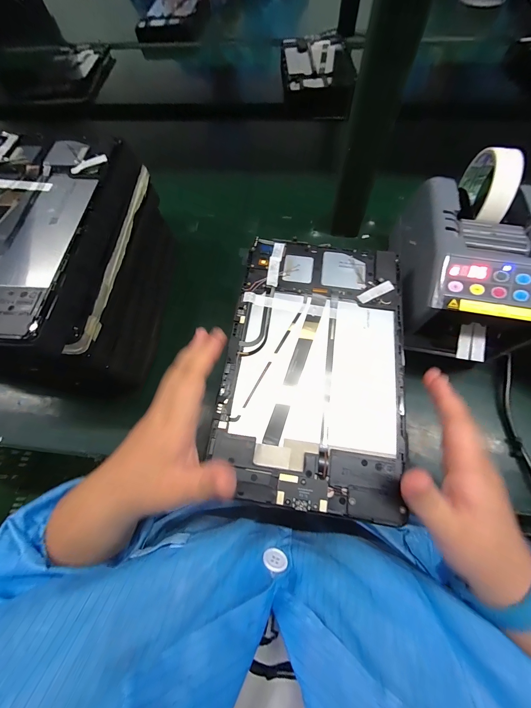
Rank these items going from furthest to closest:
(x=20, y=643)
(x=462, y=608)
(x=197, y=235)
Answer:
(x=197, y=235) → (x=462, y=608) → (x=20, y=643)

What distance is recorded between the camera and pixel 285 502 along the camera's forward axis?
200 millimetres

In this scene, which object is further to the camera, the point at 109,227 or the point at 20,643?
the point at 109,227

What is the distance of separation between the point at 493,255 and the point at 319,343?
0.16 metres

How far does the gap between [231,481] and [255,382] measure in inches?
3.27

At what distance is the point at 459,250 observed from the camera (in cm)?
24.1

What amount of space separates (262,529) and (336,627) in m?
0.09

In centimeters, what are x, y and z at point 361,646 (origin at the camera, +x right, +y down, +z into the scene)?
(5.6, 16.9, 16.3)

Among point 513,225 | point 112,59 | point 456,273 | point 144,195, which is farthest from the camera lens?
point 112,59

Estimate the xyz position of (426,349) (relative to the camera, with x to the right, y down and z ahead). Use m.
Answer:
(0.174, -0.005, 0.305)

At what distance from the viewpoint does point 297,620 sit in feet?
0.58

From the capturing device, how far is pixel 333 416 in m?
0.22

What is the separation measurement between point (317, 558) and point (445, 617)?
0.09 m

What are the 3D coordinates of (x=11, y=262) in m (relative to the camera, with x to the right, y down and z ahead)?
(-0.208, -0.075, 0.231)

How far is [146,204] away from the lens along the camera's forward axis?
1.101 ft

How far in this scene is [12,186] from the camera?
0.874 feet

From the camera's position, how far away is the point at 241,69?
1.02 metres

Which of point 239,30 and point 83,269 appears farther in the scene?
point 239,30

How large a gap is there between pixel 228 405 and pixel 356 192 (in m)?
0.31

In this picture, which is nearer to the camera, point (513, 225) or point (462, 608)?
point (462, 608)

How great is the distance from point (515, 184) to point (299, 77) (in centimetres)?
58.8

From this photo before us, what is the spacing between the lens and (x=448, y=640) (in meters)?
0.16

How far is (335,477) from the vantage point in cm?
20.5
